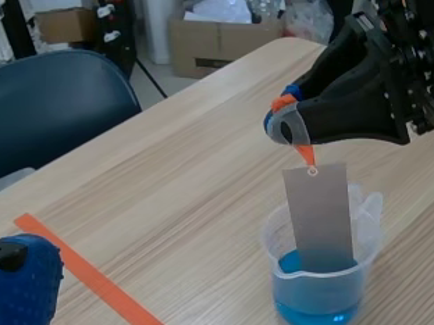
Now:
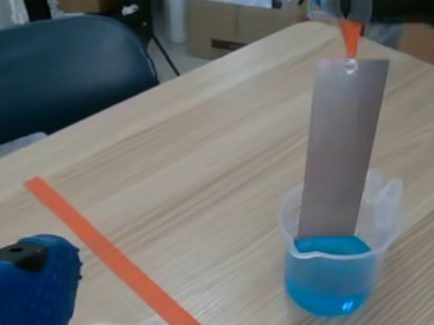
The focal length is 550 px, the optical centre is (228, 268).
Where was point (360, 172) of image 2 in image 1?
[338, 190]
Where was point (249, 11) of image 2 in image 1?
[230, 28]
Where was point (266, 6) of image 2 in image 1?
[246, 21]
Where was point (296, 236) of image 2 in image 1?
[280, 257]
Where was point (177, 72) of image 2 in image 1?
[163, 94]
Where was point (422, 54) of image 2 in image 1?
hidden
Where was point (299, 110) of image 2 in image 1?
hidden
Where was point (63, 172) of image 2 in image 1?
[51, 207]
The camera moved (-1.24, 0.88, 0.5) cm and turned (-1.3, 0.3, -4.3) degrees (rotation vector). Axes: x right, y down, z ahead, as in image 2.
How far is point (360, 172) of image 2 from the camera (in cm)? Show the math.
Match in image 1: (338, 190)
Lens distortion: small
Without the rotation = (338, 190) rotated by (1.3, -0.3, 4.3) degrees = (341, 186)
Shift in x = 341 - 360 = -19 px
Pixels from centre = 341 - 228 = 113 px
Depth = (focal length * move right - pixels from centre * move ahead) / shift = (550 * (-1.24) - 113 * 0.5) / (-19) = (-682 - 56.5) / (-19) = -738.5 / (-19) = 38.9 cm
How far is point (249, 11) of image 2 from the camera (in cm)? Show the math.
Match in image 1: (230, 28)
Lens distortion: small
Without the rotation = (230, 28) rotated by (1.3, -0.3, 4.3) degrees = (246, 14)
Shift in x = 246 - 249 = -3 px, too small to triangulate
Depth ≈ 208.7 cm
